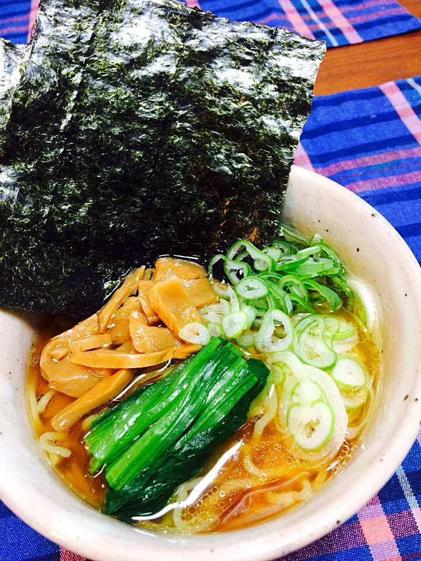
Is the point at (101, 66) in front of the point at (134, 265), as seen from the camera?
yes
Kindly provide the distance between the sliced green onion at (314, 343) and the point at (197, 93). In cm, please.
11.4
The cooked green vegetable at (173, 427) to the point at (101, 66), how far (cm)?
14.4
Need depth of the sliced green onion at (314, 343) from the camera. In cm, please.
27.2
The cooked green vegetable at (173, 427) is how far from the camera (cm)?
24.3
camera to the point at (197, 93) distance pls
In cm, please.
26.6
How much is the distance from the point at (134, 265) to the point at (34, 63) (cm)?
9.6
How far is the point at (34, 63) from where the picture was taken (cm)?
25.2
